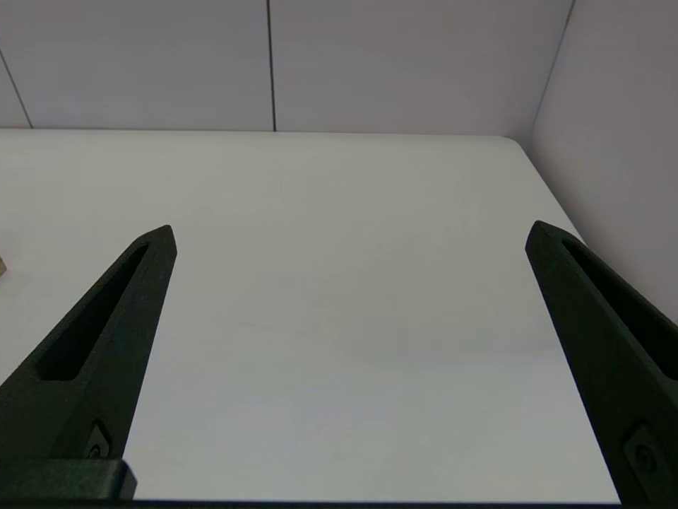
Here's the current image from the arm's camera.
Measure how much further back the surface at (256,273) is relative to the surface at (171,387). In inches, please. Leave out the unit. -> 4.1
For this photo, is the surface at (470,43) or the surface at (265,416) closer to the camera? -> surface at (265,416)
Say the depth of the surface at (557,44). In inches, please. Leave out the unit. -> 23.7
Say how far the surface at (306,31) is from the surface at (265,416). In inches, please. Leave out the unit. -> 18.5
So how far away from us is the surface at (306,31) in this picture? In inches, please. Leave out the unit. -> 22.6
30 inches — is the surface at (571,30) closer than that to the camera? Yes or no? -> yes
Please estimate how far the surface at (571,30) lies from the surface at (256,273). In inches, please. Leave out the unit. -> 19.4
